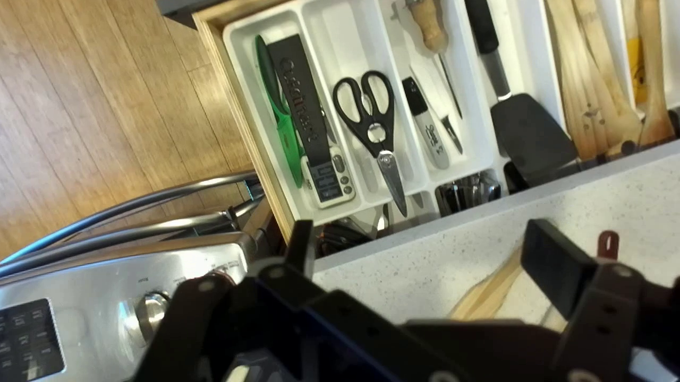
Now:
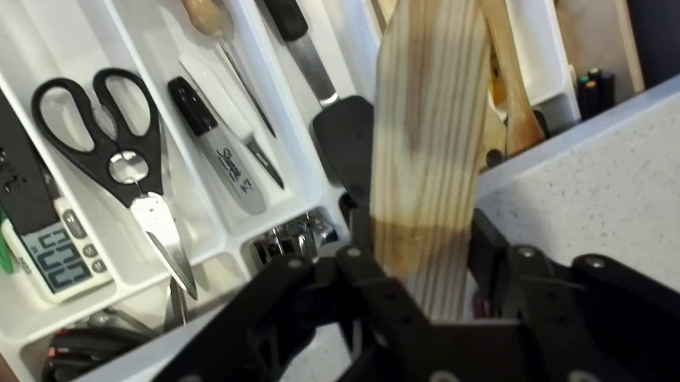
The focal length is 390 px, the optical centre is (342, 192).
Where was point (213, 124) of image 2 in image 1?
[425, 108]
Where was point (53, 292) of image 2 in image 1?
[321, 201]
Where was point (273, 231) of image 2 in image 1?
[452, 182]
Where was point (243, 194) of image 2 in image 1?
[437, 155]
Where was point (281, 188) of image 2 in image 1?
[460, 153]
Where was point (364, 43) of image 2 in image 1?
[538, 57]
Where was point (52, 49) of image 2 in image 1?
[340, 57]
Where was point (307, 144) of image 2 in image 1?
[489, 126]
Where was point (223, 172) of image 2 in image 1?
[427, 140]
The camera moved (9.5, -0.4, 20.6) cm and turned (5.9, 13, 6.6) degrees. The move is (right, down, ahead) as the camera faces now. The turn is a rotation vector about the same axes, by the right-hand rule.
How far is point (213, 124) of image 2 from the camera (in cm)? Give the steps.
Same point in image 1: (425, 108)
Lens distortion: small
With the camera's turn undone = (425, 108) rotated by (-5.9, -13, -6.6) degrees = (327, 147)
Parallax in x = 327 − 213 = 114 px
Pixels from centre = 327 − 342 = -15 px
Depth = (focal length × move right − pixels from centre × move ahead) / parallax = (390 × 9.5 − (-15) × 20.6) / 114 = (3705 − (-309)) / 114 = 4014 / 114 = 35.2 cm
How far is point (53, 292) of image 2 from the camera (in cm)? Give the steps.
Same point in image 1: (321, 201)
Lens distortion: small
With the camera's turn undone = (321, 201) rotated by (-5.9, -13, -6.6) degrees = (233, 250)
Parallax in x = 233 − 53 = 180 px
Pixels from centre = 233 − 342 = -109 px
Depth = (focal length × move right − pixels from centre × move ahead) / parallax = (390 × 9.5 − (-109) × 20.6) / 180 = (3705 − (-2245.4)) / 180 = 5950.4 / 180 = 33.1 cm
